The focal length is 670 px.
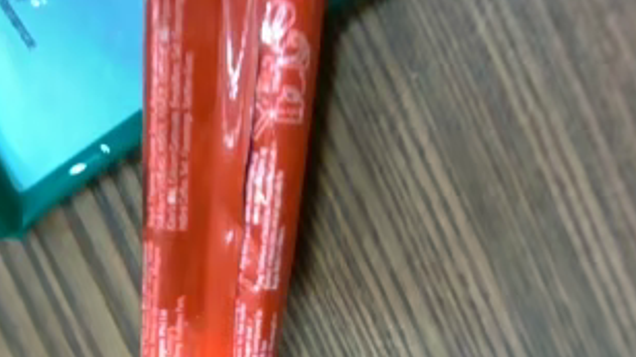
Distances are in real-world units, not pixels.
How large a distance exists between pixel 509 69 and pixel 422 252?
0.113 ft

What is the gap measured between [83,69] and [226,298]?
0.048m

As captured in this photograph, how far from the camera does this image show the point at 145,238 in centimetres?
11.4

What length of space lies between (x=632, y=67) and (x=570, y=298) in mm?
39

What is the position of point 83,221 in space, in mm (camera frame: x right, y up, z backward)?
(-47, -9, -129)

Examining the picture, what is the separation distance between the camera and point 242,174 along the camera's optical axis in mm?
111

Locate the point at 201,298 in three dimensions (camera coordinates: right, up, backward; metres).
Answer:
(-0.021, -0.021, -0.116)

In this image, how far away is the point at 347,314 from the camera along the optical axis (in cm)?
12.6

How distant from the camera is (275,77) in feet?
0.355

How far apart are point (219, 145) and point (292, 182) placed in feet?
0.044

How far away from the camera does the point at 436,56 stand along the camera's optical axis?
0.397ft

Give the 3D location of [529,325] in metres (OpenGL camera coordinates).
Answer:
(0.037, -0.026, -0.123)

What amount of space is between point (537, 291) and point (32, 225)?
9.7cm

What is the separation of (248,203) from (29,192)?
46 mm

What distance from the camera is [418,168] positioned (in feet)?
0.403

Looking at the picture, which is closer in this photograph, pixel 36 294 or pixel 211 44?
pixel 211 44

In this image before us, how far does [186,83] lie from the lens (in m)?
0.109

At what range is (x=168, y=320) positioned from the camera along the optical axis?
116 millimetres

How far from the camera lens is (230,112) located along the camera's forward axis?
0.110 metres
